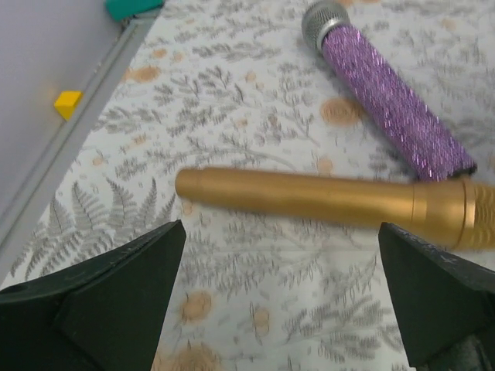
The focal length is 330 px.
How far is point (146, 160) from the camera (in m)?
0.299
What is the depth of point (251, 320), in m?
0.214
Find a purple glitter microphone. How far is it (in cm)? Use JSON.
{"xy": [433, 152], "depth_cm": 23.8}
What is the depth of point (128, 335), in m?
0.098
